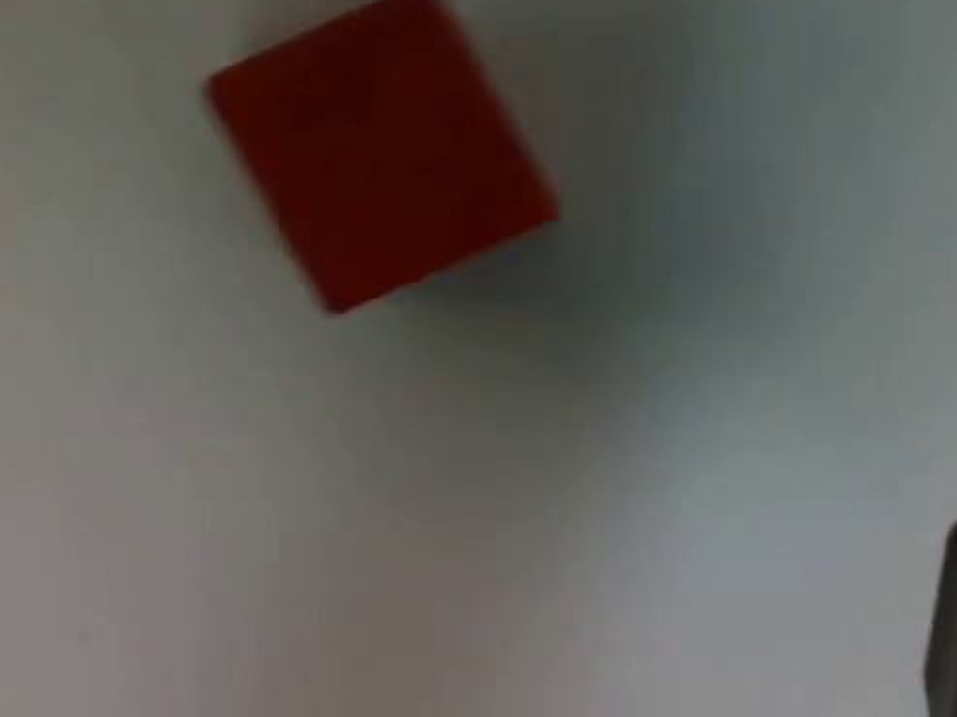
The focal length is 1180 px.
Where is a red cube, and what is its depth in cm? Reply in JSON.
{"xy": [394, 169], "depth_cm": 22.3}
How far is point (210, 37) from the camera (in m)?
0.270
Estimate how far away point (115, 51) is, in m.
0.269
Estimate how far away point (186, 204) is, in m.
0.272
